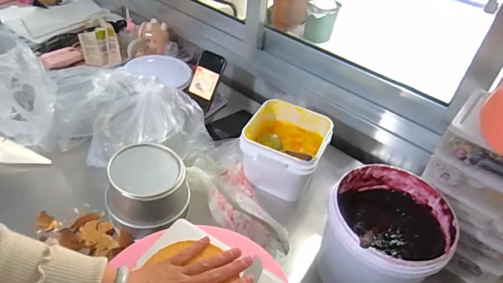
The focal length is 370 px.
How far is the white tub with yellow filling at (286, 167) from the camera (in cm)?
84.6
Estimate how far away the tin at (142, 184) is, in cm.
72.6
